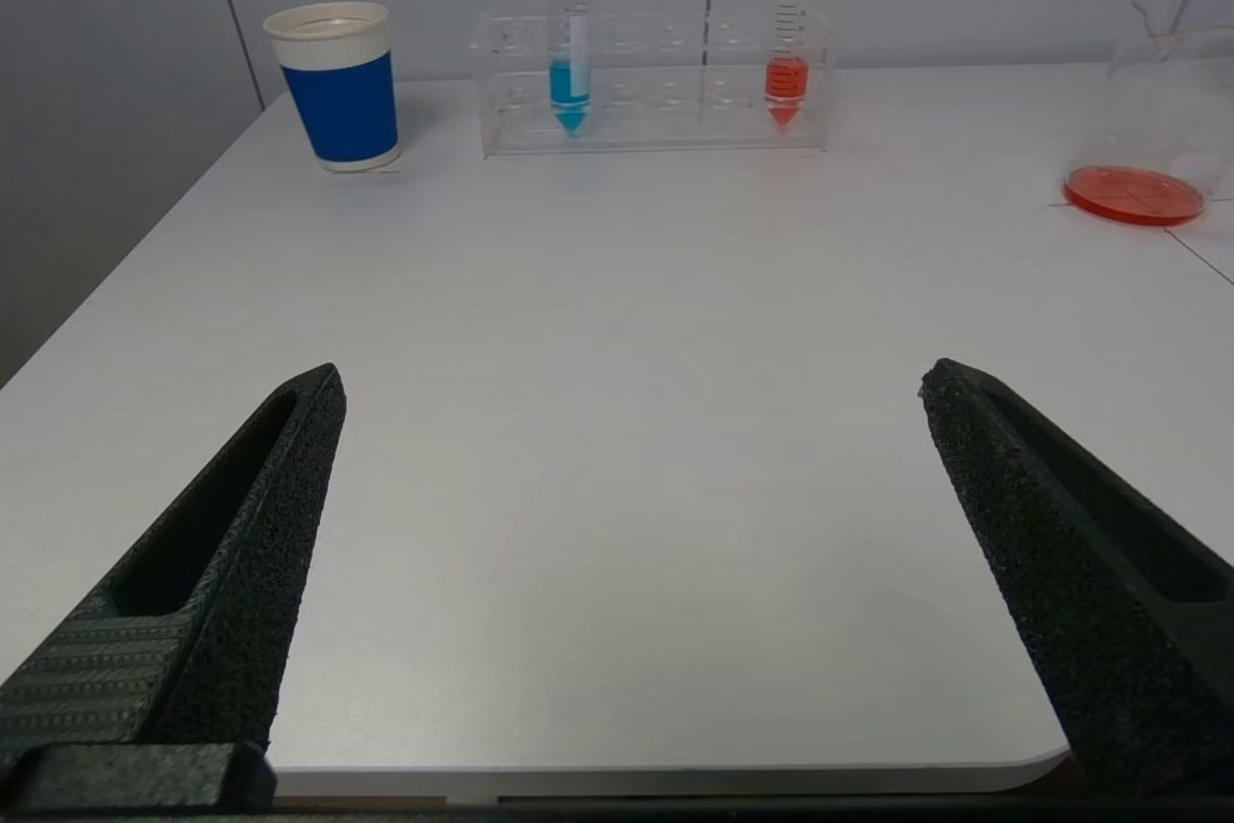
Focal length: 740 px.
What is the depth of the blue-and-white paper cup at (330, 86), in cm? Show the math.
True size ≈ 6.3 cm
Edge pixels: (291, 90), (392, 82)
Size in pixels = √((392 − 291)² + (90 − 82)²) = 101 px
Depth = focal length × true size ÷ size in pixels = 740 × 6.3 ÷ 101 = 46.2 cm
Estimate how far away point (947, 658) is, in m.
0.226
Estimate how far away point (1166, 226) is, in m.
0.420
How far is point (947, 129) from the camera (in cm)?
53.4
